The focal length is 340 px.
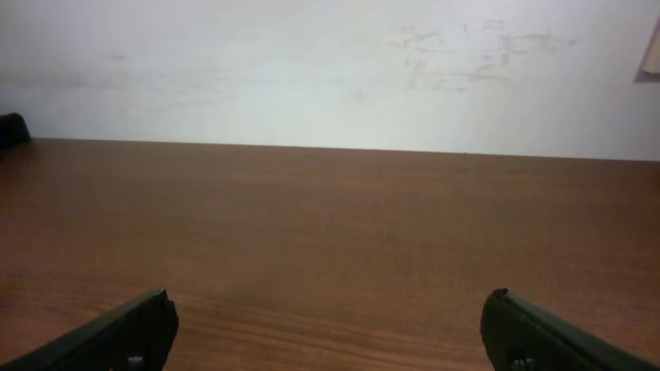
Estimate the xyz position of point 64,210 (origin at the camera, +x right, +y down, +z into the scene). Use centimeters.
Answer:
(-37.8, 3.8, 47.7)

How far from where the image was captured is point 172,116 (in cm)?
67.4

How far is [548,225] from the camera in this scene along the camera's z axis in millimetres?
404

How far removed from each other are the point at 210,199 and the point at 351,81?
30.2 centimetres

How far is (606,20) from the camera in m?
0.463

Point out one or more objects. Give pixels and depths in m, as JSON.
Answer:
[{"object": "white wall", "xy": [330, 71], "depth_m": 0.572}]

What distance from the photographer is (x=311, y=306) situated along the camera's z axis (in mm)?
312

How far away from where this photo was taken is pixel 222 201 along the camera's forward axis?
483 mm

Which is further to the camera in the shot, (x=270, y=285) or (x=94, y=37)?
(x=94, y=37)

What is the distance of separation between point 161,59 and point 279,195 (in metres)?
0.366

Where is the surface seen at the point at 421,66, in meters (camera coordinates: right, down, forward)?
(0.153, -0.191, 0.541)

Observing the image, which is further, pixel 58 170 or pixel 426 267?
pixel 58 170

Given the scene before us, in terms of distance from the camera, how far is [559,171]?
0.521m

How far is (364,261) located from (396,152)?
30.0cm

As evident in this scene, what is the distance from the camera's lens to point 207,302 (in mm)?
320

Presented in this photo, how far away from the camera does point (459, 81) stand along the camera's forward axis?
540 millimetres

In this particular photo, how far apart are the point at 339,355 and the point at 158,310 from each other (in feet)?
0.702

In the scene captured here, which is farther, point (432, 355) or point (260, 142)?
point (260, 142)
